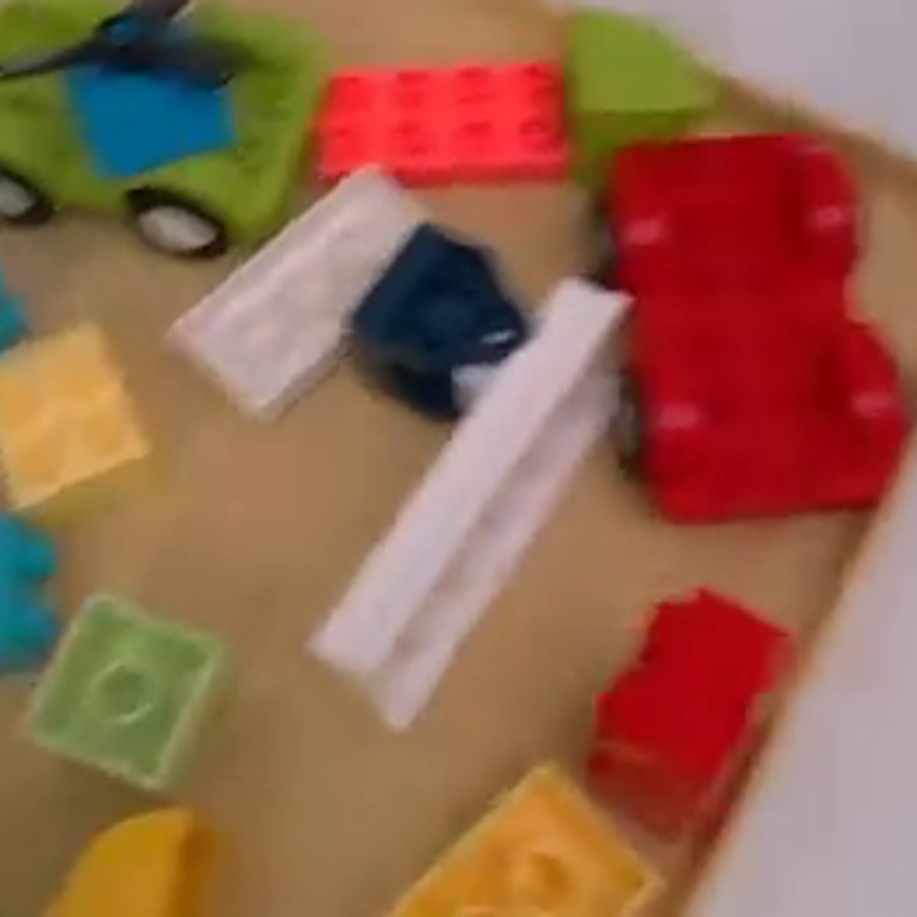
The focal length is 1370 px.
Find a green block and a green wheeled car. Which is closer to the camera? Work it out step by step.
Green block: at (131, 694), depth ≈ 28.7 cm
Green wheeled car: at (253, 176), depth ≈ 33.6 cm
Depths: 28.7 < 33.6
Closer: green block
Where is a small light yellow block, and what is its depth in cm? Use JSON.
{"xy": [57, 418], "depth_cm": 31.4}
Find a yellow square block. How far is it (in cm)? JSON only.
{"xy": [519, 911], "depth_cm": 26.3}
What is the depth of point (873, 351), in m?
0.301
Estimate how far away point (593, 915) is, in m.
0.261
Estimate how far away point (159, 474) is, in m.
0.328
